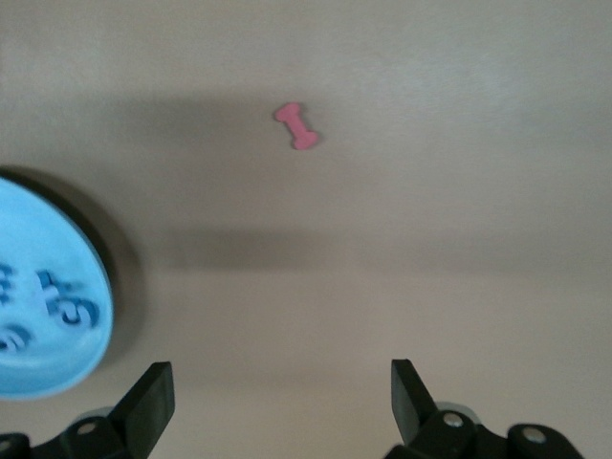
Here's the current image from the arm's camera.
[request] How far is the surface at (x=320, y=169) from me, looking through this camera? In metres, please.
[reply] 0.270
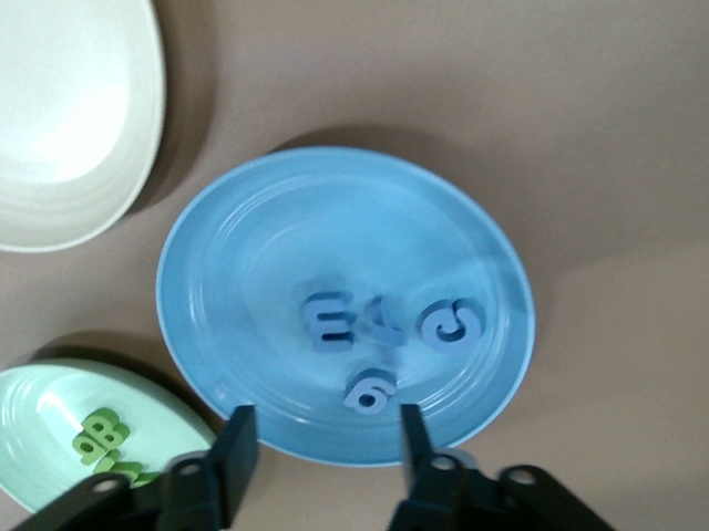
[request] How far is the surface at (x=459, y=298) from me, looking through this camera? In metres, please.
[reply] 0.225
